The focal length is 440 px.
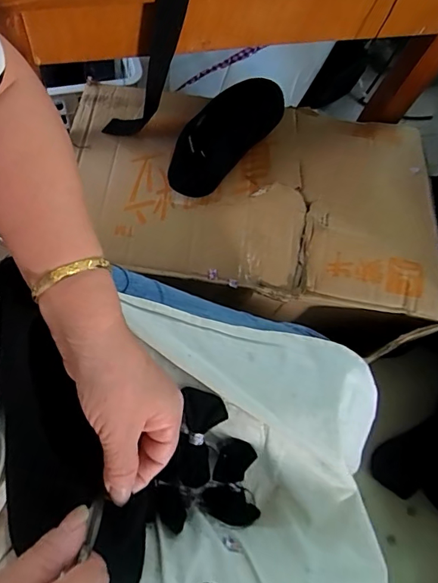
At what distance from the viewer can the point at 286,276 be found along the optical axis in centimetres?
61.8

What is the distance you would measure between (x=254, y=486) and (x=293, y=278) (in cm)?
26.9

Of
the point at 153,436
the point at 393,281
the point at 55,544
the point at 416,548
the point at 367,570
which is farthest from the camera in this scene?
the point at 416,548

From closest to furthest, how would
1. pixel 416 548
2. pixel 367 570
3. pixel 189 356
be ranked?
pixel 189 356, pixel 367 570, pixel 416 548

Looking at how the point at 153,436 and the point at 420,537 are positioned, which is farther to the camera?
the point at 420,537

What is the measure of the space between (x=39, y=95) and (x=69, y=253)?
121 millimetres

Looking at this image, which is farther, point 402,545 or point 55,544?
point 402,545

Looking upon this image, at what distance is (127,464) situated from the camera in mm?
309

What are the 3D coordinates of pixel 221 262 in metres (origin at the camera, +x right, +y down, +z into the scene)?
(0.001, -0.042, 0.601)

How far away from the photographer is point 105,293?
0.970 ft

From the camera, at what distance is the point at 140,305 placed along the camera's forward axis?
16.13 inches

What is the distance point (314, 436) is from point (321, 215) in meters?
0.320

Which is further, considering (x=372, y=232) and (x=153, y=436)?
(x=372, y=232)

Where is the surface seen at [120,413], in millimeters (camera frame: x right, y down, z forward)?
(-64, 75, 293)

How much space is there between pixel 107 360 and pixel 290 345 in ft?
0.620

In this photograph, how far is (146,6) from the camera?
39.5 cm

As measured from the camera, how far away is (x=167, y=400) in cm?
31.5

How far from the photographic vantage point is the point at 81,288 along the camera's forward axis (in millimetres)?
289

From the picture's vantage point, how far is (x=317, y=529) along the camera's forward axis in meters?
0.452

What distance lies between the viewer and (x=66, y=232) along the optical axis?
0.935 ft

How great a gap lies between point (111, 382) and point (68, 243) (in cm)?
9.5

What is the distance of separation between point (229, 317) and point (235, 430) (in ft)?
0.313

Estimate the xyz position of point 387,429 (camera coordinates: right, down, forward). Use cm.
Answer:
(27.6, 22.2, 85.9)
